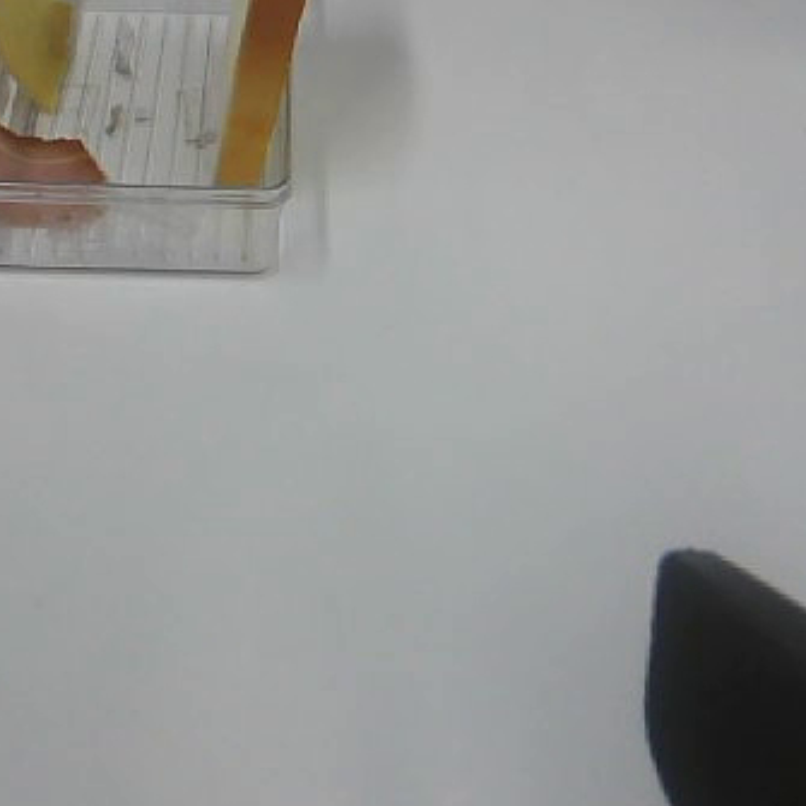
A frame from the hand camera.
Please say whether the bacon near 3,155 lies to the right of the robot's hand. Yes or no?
No.
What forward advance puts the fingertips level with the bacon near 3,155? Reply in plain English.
In the gripper's forward direction, the gap from the tips to the bacon near 3,155 measures 35.5 cm.
